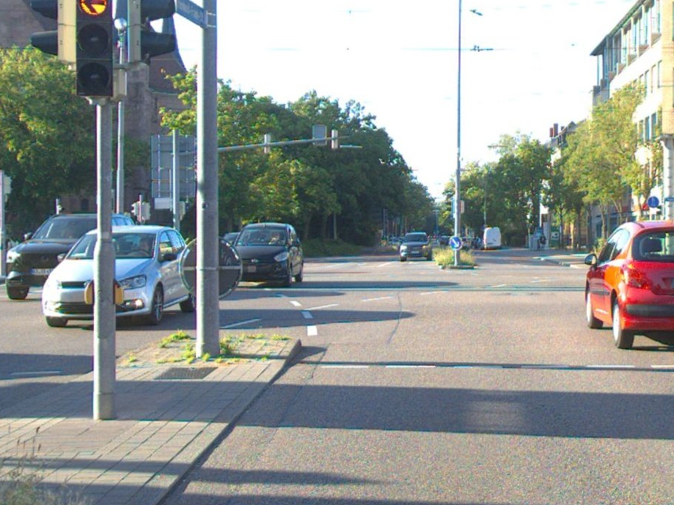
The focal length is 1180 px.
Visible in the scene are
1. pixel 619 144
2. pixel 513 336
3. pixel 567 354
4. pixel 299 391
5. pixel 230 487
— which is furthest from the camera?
pixel 619 144

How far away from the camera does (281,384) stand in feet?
36.9

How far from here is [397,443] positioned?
8.25 m

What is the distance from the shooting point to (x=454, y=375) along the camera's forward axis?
11786 mm

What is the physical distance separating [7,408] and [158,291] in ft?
27.3

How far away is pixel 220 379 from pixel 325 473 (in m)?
4.36

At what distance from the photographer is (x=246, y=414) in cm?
958

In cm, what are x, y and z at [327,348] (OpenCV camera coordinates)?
(-10, 110, 1445)

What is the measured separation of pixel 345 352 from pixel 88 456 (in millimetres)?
6251

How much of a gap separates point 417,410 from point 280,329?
7.79 meters

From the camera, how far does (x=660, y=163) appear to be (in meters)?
74.9

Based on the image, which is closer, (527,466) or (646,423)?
(527,466)

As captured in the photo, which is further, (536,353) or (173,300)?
(173,300)

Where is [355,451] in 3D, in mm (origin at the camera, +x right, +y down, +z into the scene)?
(129, 1276, 8020)

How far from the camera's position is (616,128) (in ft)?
246

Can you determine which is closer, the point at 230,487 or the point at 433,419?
the point at 230,487

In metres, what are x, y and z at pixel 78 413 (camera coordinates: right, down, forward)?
(-2.05, 1.22, 9.83)

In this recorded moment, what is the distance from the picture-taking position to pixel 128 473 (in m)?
7.51

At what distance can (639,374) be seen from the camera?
37.8 ft

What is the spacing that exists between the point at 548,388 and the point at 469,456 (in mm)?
3024

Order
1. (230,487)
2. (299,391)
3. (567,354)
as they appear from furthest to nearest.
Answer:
(567,354), (299,391), (230,487)

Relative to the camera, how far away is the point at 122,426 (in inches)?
360

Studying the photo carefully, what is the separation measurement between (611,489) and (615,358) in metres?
6.23
